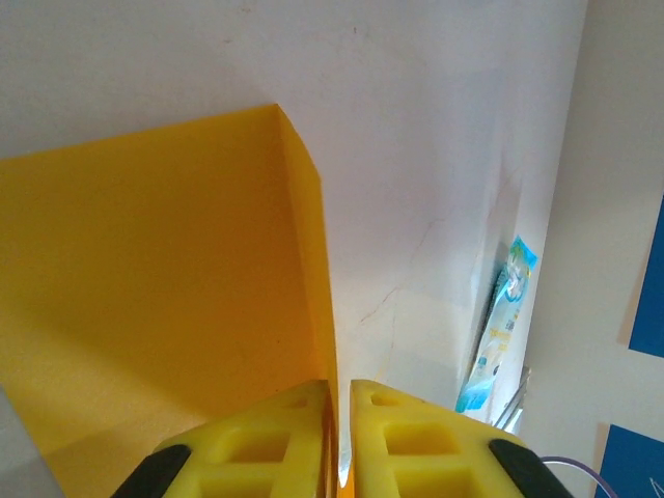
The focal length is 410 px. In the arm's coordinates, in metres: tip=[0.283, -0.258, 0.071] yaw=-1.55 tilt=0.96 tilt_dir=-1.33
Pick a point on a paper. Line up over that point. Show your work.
Paper: pixel (157, 292)
Where the gripper would land: (194, 337)
Offset right in the image ≈ -0.010 m
Offset up in the image ≈ 0.018 m
Image right, in the arm's axes = (cos(yaw), sin(yaw)) = (cos(-1.55), sin(-1.55)) = (0.021, -1.000)
Image up, in the arm's axes = (-sin(yaw), cos(yaw)) = (1.000, 0.021)
Move = offset right * image right + offset up * image up = -0.010 * (0.021, -1.000) + 0.018 * (1.000, 0.021) = (0.018, 0.010) m
Goal = tip + move = (0.283, -0.258) + (0.018, 0.010) = (0.301, -0.248) m
Length of the move = sqrt(0.018^2 + 0.010^2) = 0.021 m
Lined up before the move (within 0.02 m)? 0.021 >= 0.02, so no
